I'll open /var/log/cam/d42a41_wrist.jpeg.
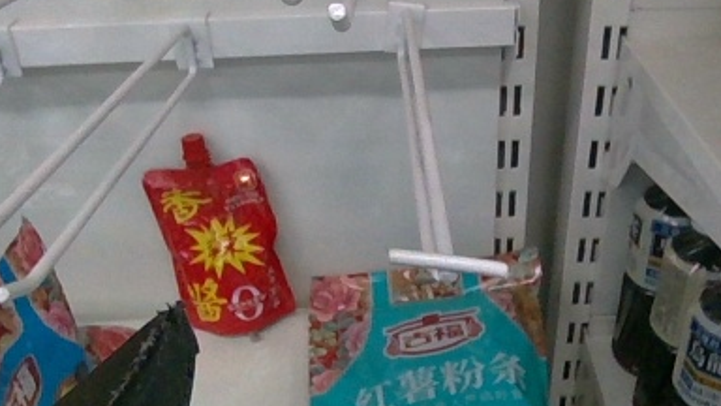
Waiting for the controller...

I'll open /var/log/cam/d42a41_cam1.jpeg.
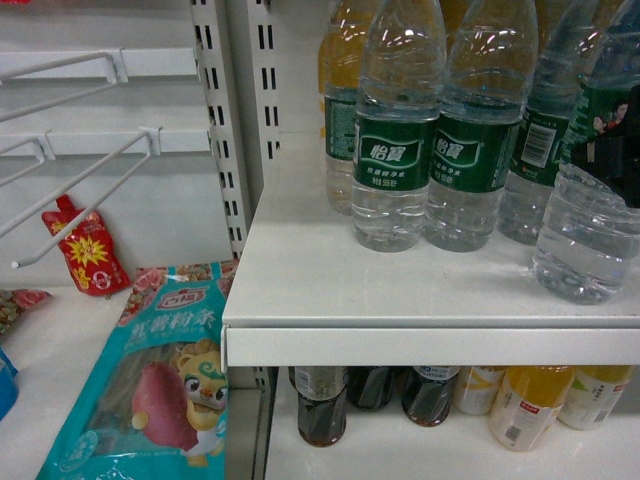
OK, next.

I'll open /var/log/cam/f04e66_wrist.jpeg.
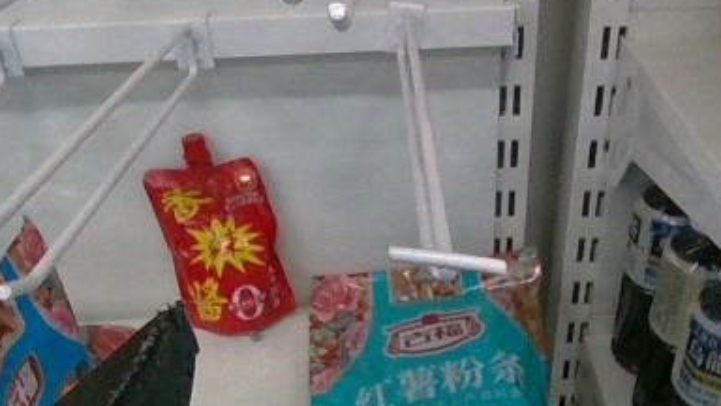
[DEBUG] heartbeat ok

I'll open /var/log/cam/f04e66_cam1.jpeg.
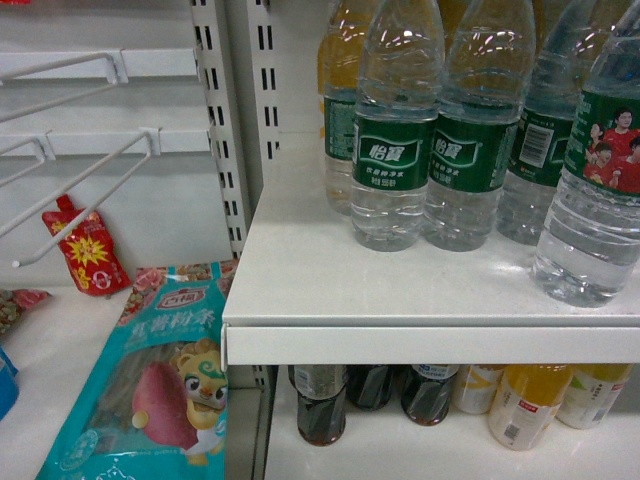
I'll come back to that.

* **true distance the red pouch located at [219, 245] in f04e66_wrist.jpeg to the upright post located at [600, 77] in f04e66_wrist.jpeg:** 33 centimeters.
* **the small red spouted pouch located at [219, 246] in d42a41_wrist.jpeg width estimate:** 9 centimeters.
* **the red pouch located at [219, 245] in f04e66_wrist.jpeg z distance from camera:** 61 centimeters.
